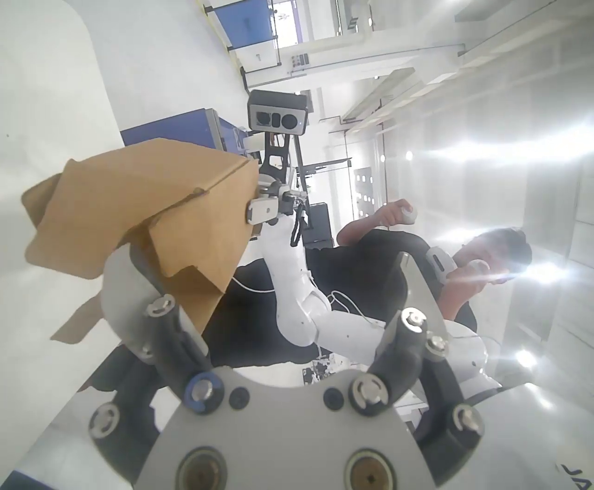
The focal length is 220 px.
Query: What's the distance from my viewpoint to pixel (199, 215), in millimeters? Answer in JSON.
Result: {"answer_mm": 133}
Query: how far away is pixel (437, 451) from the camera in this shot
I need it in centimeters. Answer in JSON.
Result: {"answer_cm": 5.8}
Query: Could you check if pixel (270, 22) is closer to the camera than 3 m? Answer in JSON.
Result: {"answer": false}
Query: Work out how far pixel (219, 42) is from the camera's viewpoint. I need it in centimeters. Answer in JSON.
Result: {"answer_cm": 396.4}
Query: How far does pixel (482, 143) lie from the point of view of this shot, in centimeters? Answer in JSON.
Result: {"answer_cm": 442.0}
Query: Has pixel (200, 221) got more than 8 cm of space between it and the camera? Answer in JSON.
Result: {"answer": true}
